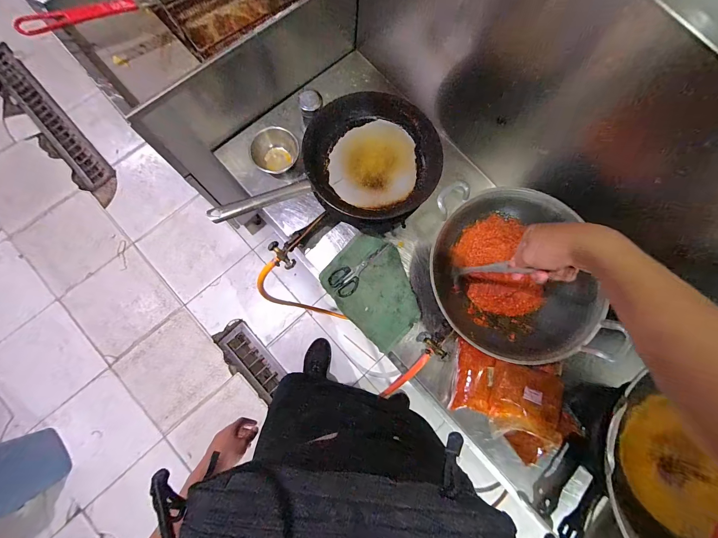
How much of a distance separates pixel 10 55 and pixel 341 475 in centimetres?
274.7

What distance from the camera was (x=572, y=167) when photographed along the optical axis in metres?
0.891

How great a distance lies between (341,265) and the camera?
82.8cm

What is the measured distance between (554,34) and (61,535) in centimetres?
254.4

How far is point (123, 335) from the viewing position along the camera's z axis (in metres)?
1.422

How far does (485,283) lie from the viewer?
0.718 m

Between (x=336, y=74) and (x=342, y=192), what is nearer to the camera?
(x=342, y=192)

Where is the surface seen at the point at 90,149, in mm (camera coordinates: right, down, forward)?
(-1506, -670, 1704)

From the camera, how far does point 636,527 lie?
1.852 ft

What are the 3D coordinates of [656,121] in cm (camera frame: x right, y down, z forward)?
(68.7, -34.1, 70.4)

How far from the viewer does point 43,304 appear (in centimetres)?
144.5

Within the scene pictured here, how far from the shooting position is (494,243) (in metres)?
0.731

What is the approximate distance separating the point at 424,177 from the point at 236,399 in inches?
50.08

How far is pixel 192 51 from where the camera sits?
0.813 metres

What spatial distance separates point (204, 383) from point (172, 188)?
3.263 feet

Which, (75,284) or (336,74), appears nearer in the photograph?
(336,74)

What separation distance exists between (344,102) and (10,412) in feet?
6.483

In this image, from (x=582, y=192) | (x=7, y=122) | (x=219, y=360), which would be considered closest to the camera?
(x=582, y=192)

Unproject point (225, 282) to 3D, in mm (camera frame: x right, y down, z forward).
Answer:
(-661, 68, 1501)

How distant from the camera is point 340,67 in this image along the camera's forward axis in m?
0.988

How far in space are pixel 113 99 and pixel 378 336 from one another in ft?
2.711

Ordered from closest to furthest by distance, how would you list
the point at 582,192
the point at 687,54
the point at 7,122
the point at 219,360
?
the point at 687,54
the point at 582,192
the point at 219,360
the point at 7,122
